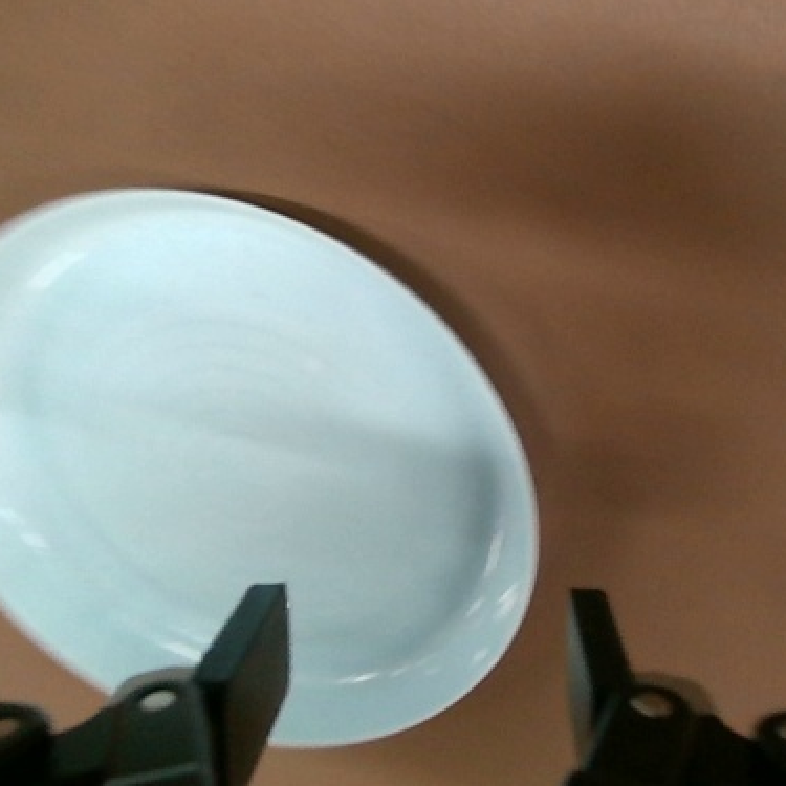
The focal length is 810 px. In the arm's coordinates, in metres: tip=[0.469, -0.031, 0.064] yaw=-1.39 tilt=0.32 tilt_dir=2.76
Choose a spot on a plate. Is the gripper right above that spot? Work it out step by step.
Plate: pixel (179, 401)
Where the gripper would land: (485, 463)
Gap right in the image ≈ -0.093 m
Gap up in the image ≈ 0.009 m
Image right, in the arm's axes = (cos(yaw), sin(yaw)) = (cos(-1.39), sin(-1.39)) = (0.180, -0.984)
Image up, in the arm's axes = (-sin(yaw), cos(yaw)) = (0.984, 0.180)
Move = gap right · image right + gap up · image up = -0.093 · (0.180, -0.984) + 0.009 · (0.984, 0.180) = (-0.008, 0.093) m
Goal = tip + move = (0.469, -0.031) + (-0.008, 0.093) = (0.461, 0.062) m
Distance to move = √((-0.008)² + 0.093²) = 0.093 m
Lined up (within 0.02 m)? 0.093 ≥ 0.02, so no
